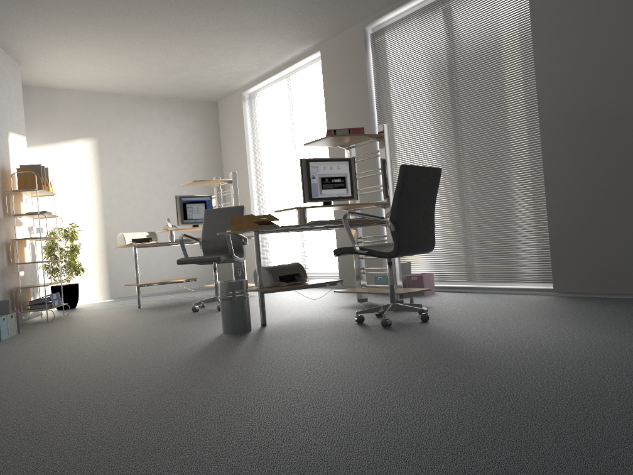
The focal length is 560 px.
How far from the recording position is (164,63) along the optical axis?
23.0 ft

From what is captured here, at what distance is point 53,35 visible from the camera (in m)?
5.86

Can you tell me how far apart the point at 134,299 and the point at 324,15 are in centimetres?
457

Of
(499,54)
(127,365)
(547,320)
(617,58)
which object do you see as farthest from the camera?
(499,54)

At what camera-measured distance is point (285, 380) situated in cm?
247

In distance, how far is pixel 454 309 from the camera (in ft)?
13.9

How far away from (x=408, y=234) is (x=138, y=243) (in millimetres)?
3891

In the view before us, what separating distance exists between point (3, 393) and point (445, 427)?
2.15 meters

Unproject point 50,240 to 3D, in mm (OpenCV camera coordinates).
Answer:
(-3295, 35, 6889)

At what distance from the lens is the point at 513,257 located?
4.91m

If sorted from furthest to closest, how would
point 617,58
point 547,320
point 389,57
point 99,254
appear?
point 99,254 → point 389,57 → point 617,58 → point 547,320

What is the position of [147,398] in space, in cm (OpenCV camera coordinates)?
(-72, 68, 236)

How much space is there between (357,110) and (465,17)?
1606 mm

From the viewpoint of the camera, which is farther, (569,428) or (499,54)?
(499,54)

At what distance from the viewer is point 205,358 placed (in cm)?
313

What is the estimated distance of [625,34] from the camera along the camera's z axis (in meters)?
3.99

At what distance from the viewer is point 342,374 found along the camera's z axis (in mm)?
2503

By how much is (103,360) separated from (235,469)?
2.09 metres

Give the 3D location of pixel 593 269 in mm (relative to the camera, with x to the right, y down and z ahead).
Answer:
(2129, 244, 4283)

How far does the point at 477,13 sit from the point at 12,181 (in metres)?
5.10

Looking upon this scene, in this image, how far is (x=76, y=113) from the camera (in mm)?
7782

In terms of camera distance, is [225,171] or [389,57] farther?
[225,171]

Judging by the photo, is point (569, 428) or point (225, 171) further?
point (225, 171)
